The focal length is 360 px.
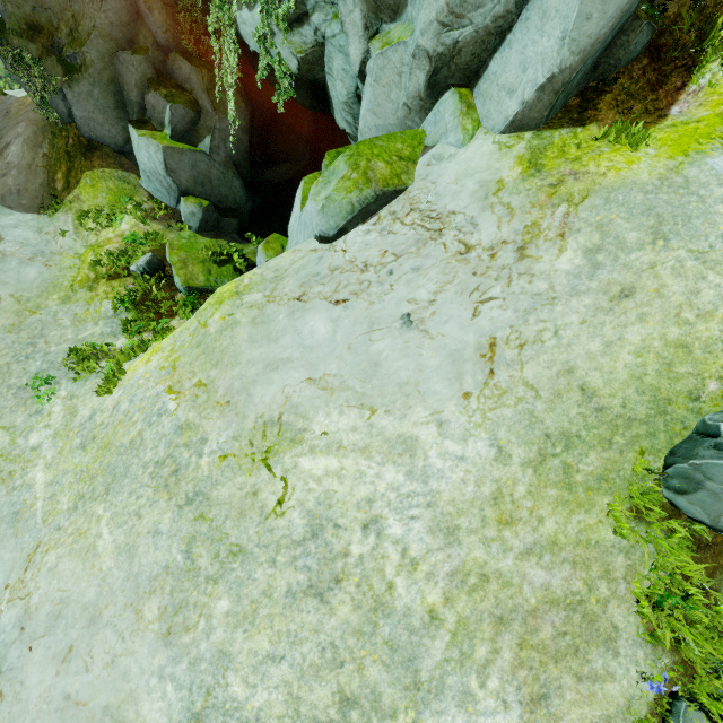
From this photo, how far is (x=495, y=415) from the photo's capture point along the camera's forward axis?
4949mm

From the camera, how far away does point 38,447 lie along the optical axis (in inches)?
348

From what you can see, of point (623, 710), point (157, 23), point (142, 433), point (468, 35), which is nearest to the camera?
point (623, 710)

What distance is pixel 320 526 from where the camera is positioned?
5172 mm

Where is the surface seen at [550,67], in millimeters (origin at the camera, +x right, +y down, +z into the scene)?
(2785, -4331, 5320)

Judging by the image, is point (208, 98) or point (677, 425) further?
point (208, 98)

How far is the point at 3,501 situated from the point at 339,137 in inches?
806

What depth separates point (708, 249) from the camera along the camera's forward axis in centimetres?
477

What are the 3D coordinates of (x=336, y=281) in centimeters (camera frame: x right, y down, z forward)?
(-47, -146, 665)

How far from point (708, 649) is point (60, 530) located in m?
10.3

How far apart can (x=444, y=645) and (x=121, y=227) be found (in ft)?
51.0

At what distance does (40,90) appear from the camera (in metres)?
12.2

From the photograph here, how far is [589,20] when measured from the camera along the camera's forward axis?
4902 millimetres

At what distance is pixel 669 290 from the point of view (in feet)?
15.6

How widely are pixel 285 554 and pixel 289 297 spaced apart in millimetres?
4336

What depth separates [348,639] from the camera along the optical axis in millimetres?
4738

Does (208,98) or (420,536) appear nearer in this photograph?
(420,536)

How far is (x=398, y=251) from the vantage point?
638 cm

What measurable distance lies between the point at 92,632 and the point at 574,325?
866 centimetres

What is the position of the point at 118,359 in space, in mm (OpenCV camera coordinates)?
(-6361, -44, 9445)

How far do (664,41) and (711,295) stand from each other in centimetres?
462

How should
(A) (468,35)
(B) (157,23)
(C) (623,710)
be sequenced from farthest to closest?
(B) (157,23) > (A) (468,35) > (C) (623,710)

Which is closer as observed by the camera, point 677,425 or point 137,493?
point 677,425
